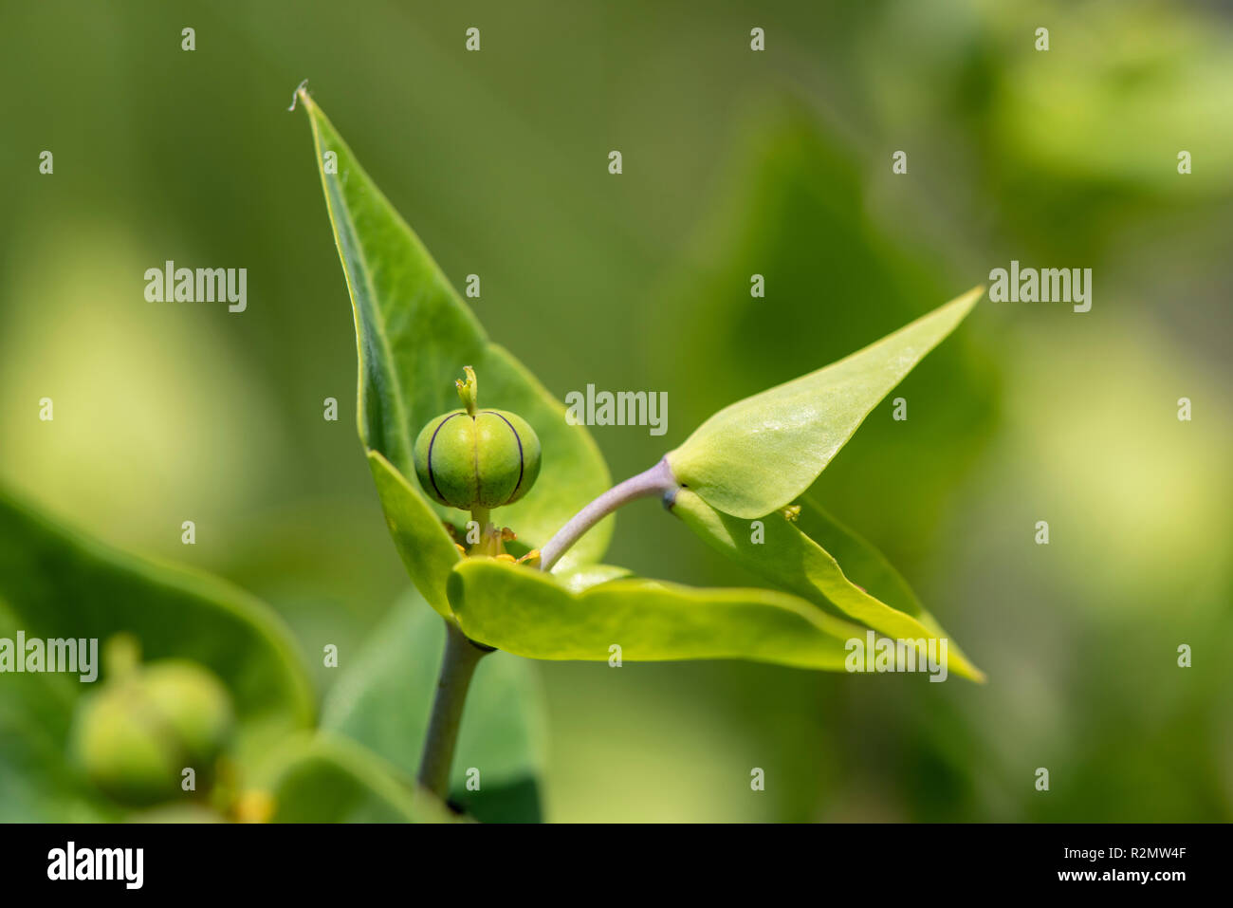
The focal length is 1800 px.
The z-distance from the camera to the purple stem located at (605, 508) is thirteen centimetres.
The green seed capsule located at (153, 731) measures one centimetre across.
